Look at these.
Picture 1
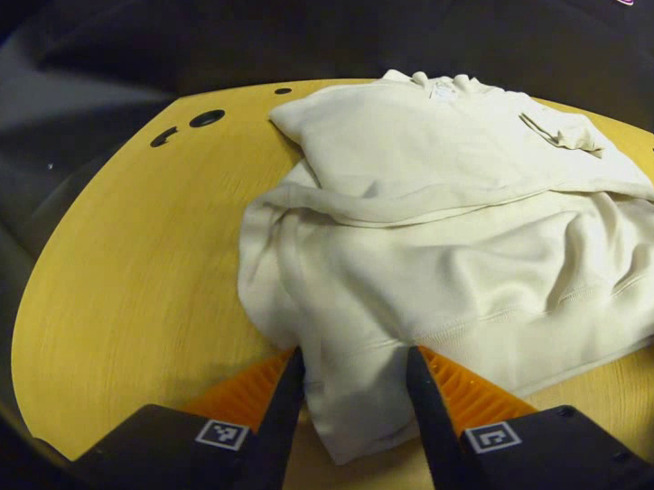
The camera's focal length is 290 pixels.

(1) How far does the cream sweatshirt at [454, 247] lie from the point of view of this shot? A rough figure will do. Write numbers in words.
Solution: Six inches.
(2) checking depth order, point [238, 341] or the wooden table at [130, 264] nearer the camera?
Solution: Point [238, 341].
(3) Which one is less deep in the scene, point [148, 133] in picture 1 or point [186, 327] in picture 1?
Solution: Point [186, 327] in picture 1.
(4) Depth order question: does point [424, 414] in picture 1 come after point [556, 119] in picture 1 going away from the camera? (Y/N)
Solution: N.
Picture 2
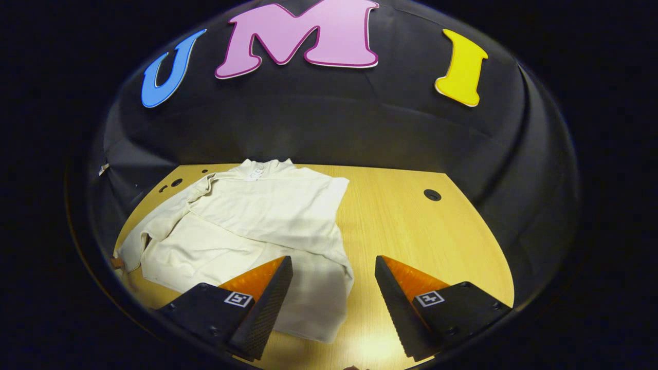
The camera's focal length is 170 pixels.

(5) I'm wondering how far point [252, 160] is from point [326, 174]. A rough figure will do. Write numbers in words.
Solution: Ten inches.
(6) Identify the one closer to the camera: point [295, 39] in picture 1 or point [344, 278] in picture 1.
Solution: Point [344, 278] in picture 1.
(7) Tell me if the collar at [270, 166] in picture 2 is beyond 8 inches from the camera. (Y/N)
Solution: Y.
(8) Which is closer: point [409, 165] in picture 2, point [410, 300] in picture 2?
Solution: Point [410, 300] in picture 2.
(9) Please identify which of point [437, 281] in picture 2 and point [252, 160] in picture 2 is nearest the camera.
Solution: Point [437, 281] in picture 2.
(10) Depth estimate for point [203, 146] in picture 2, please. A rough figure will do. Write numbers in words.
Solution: Seventeen inches.
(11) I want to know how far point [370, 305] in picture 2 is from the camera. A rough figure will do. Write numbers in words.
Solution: Seven inches.
